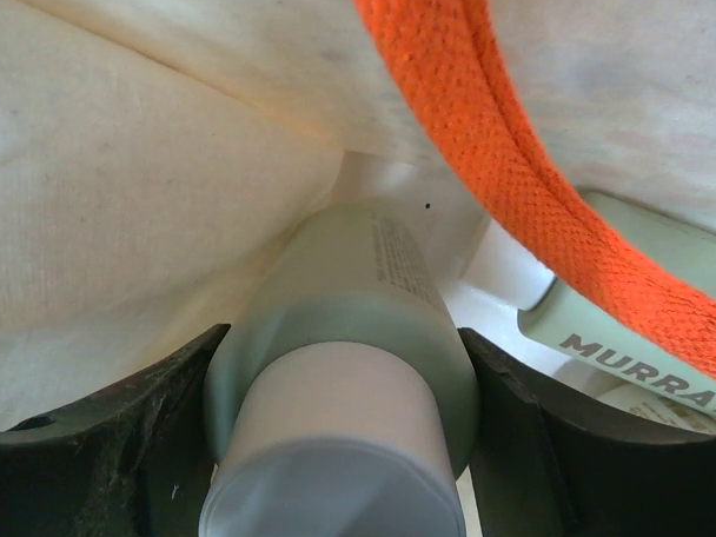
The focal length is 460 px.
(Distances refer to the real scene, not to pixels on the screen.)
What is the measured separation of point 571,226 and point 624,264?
16 millimetres

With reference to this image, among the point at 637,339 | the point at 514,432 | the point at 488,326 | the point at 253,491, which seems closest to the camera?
the point at 253,491

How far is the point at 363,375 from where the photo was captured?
9.5 centimetres

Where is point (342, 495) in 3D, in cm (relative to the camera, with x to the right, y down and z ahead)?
(-0.3, 3.7, 7.5)

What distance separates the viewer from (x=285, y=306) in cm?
10.8

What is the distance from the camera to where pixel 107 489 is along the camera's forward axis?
2.83 inches

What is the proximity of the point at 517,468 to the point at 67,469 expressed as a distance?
82mm

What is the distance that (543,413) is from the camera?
84 mm

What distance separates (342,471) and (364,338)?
0.117 feet

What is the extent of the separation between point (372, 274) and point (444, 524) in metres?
0.06

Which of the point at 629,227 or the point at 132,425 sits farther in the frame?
the point at 629,227

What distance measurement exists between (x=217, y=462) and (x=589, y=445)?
84mm

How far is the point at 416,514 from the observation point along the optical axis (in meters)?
0.08

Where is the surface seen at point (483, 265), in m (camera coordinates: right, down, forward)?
(0.052, -0.001, 0.191)

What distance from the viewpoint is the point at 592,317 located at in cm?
17.6

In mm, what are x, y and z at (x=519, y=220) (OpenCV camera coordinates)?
(38, -11, 108)

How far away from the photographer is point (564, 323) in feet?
0.60

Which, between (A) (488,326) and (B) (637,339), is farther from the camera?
(A) (488,326)

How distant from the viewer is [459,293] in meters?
0.23

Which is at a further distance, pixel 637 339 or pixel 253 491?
pixel 637 339

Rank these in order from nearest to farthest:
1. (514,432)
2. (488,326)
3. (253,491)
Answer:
(253,491)
(514,432)
(488,326)

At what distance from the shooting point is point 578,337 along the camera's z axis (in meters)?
0.18
